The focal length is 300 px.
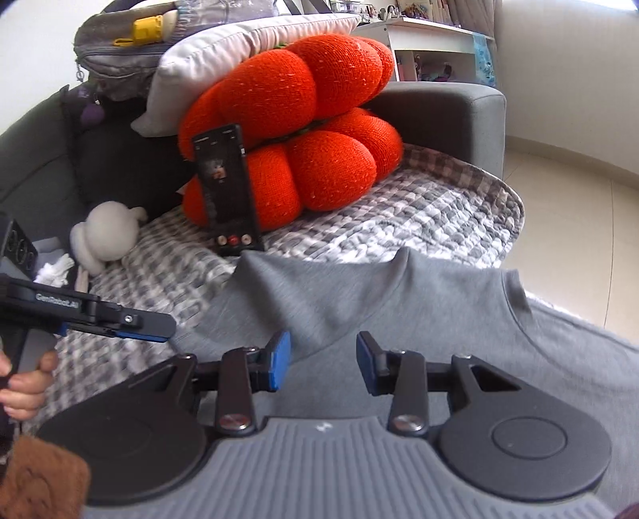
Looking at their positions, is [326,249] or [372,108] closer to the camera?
[326,249]

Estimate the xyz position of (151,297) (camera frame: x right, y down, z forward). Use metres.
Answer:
(-0.212, 0.041, 0.325)

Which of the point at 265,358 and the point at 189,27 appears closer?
the point at 265,358

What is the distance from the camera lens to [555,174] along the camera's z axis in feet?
3.747

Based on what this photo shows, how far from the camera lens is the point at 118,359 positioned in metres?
0.251

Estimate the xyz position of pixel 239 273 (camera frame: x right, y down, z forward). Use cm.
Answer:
(-7.9, 0.9, 27.7)

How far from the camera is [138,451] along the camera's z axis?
41 mm

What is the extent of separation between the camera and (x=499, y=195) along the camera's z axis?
38.2 cm

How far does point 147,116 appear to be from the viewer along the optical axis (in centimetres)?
41.5

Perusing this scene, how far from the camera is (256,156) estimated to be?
361mm

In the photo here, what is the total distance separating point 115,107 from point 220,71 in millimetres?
331

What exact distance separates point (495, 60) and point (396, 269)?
5.781ft

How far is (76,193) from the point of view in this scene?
1.525 feet

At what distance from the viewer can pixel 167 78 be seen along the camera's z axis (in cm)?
27.7

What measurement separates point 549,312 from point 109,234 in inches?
23.16

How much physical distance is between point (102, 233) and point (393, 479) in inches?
20.68

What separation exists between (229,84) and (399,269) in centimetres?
28.0

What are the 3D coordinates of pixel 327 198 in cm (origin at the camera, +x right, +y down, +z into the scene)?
(0.8, -7.9, 35.2)

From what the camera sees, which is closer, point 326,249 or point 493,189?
point 326,249

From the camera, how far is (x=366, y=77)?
31.7 cm

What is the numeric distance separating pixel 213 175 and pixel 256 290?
16.6 cm

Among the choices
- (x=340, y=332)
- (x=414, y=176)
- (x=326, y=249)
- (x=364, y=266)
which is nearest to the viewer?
(x=340, y=332)

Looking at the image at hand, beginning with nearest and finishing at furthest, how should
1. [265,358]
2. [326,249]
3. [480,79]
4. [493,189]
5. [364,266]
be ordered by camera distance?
[265,358], [364,266], [326,249], [493,189], [480,79]
